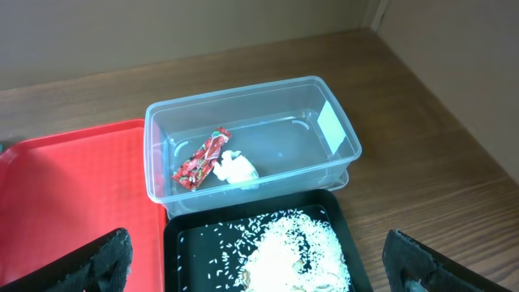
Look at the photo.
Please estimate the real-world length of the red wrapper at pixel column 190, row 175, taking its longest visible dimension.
129 millimeters.
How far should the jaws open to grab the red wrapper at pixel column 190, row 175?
40 millimeters.
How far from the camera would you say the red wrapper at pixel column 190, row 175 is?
456 millimeters.
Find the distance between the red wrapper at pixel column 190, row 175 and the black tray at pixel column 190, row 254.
128 millimeters.
